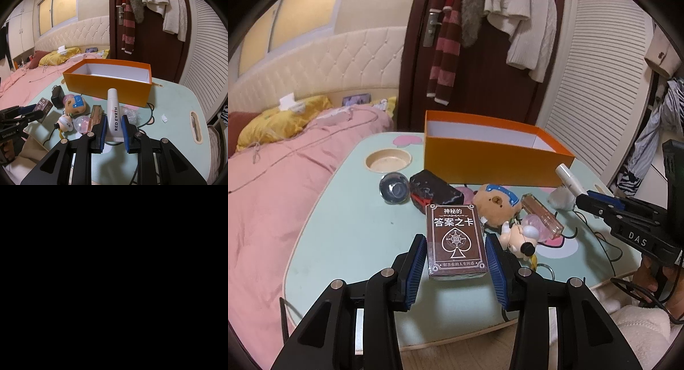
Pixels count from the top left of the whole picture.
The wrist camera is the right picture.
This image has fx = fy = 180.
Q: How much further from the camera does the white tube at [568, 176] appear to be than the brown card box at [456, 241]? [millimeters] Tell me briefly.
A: The white tube at [568, 176] sits 69 mm further back.
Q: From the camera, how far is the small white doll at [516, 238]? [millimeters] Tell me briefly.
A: About 144 mm.
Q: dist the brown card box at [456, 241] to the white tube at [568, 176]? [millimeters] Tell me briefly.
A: I get 161 mm.
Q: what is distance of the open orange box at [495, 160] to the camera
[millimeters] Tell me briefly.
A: 211 mm, roughly.
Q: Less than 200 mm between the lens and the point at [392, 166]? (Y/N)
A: N
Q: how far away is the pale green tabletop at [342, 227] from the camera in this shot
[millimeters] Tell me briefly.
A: I'd estimate 153 mm.
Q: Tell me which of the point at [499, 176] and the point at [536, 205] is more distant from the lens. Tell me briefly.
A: The point at [499, 176] is farther.
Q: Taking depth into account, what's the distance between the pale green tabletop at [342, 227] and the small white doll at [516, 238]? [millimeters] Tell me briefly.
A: My estimate is 172 mm.
